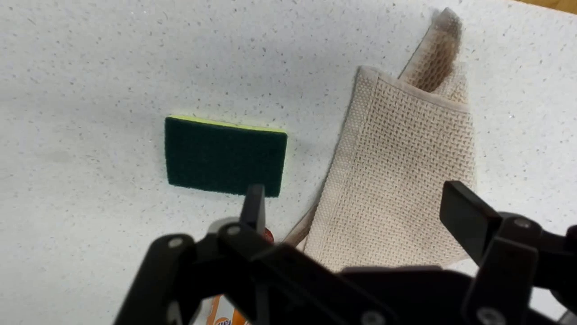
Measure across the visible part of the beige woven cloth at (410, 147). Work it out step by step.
Physical span ≈ 12.1 cm
Edge pixels: (345, 120), (473, 175)
Apparent span = √((473 - 345)² + (175 - 120)²) = 139 px
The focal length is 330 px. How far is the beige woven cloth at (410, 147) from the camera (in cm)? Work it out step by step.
Distance from the camera = focal length × physical span / apparent span = 330 × 12.1 / 139 = 28.7 cm
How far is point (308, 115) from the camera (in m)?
0.302
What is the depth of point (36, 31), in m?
0.274
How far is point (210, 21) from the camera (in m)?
0.266
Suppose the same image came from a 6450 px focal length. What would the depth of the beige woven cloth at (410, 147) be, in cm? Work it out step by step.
Distance from the camera = focal length × physical span / apparent span = 6450 × 12.1 / 139 = 561.5 cm
